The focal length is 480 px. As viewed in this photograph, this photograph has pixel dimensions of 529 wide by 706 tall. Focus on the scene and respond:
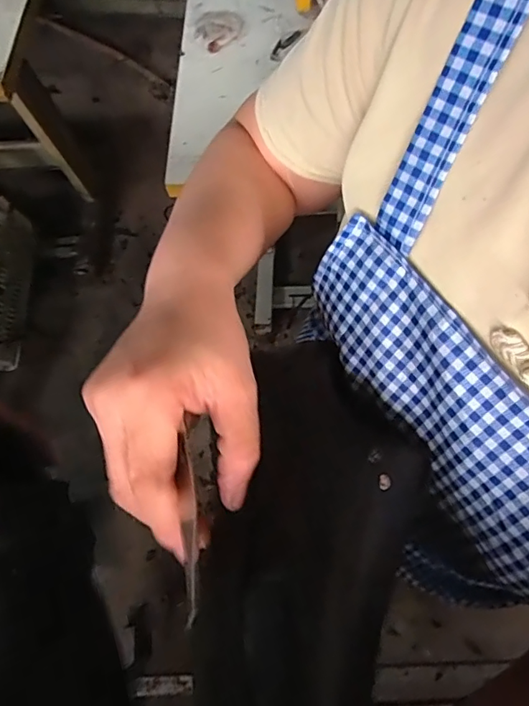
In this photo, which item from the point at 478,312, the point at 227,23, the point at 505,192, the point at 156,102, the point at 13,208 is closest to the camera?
the point at 505,192

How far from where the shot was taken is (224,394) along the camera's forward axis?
24.0 cm

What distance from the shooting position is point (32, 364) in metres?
1.683

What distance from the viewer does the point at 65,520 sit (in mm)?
326

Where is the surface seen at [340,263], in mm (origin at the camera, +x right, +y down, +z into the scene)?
(45, -54, 281)

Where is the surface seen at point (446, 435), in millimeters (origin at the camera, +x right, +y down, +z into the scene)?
(96, 43, 256)

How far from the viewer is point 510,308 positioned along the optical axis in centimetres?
20.9

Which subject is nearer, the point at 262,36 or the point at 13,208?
the point at 262,36

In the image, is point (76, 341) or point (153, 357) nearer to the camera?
point (153, 357)

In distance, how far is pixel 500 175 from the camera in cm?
19.9

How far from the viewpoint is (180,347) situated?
0.753ft

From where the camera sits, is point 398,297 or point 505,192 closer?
point 505,192

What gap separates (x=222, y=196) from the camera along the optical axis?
32.4 cm

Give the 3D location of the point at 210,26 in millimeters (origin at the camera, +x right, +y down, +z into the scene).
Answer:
(-117, -697, 977)

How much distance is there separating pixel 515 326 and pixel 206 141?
850 millimetres

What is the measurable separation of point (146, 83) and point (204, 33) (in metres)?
1.369

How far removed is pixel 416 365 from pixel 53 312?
1.701 meters

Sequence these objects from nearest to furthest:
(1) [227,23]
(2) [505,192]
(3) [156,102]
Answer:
(2) [505,192]
(1) [227,23]
(3) [156,102]

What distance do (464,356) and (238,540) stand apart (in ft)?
0.464

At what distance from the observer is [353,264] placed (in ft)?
0.900

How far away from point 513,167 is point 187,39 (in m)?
1.041

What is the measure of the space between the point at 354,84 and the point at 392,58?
0.041 metres

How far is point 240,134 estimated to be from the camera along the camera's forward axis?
37.1 cm
